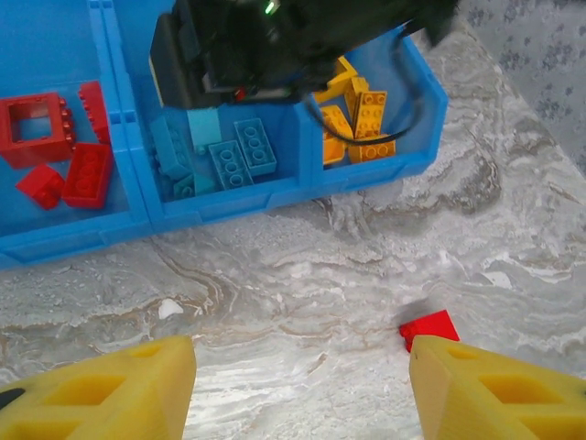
Treating the image as a 2D array with row 0 at the bottom, is the yellow brick near column 346, row 72 in a higher-numbered row than the light blue brick near column 259, row 156? yes
Viewed upside down, would the light blue brick near column 259, row 156 look higher in the photo than the yellow brick near column 346, row 72? yes
Someone who gets it wrong says the light blue brick near column 259, row 156 is on which side of the gripper in the camera view, right or left? right
